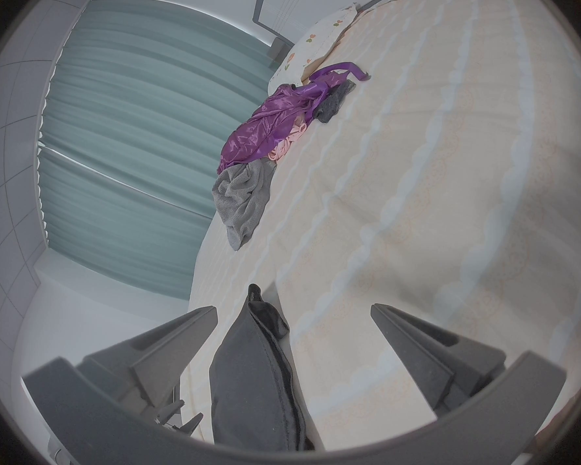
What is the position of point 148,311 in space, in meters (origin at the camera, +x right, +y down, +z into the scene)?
(-1.995, 1.131, 1.840)

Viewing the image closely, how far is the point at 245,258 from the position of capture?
14.54 inches

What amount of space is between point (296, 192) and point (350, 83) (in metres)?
0.223

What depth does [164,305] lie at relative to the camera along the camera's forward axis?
6.770 feet

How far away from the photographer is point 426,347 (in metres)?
0.046

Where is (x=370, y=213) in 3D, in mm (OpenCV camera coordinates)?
(73, -17, 145)

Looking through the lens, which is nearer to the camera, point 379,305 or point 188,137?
point 379,305

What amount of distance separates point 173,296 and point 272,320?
2.859 metres

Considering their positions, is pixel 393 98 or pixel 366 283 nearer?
pixel 366 283

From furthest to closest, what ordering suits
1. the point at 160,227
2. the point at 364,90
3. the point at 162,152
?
the point at 160,227 → the point at 162,152 → the point at 364,90

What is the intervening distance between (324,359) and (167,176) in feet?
5.853

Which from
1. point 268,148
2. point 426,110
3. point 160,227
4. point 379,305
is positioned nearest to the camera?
point 379,305

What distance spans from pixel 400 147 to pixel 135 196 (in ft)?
6.703

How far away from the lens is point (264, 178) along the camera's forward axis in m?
0.397

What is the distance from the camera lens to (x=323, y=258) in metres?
0.177

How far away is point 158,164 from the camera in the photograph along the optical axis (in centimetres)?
122.4

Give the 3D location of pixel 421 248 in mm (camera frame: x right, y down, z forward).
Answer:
(91, 12, 100)

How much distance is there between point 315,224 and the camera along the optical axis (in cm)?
20.5

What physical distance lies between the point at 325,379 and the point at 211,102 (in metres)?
1.678

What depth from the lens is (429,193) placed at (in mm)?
103

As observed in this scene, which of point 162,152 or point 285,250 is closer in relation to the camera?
point 285,250

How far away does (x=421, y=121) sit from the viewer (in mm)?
116

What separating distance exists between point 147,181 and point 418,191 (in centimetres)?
191.5
